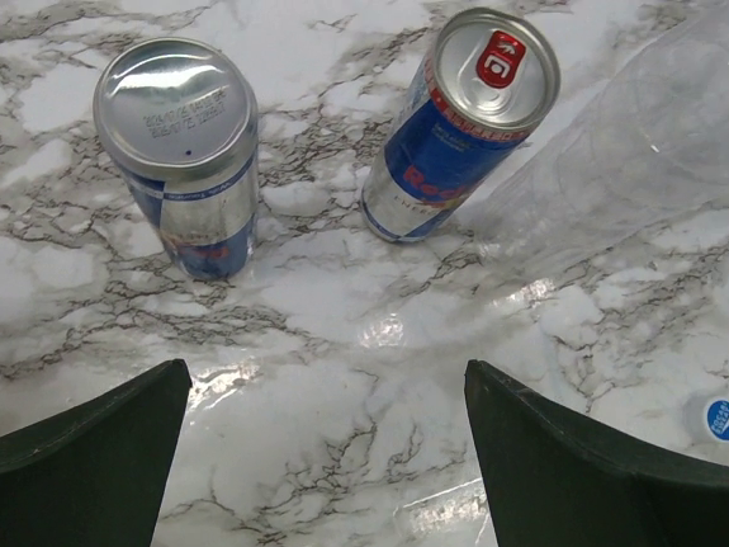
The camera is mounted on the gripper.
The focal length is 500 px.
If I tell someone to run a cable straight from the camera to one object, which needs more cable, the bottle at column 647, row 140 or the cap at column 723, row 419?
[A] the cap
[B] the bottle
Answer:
A
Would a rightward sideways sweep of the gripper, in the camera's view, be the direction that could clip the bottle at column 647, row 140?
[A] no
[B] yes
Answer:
B
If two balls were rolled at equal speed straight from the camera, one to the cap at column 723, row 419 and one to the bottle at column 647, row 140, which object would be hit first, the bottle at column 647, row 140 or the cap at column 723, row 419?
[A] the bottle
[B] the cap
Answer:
A
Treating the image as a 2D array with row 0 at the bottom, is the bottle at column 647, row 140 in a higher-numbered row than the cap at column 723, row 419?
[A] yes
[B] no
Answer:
A
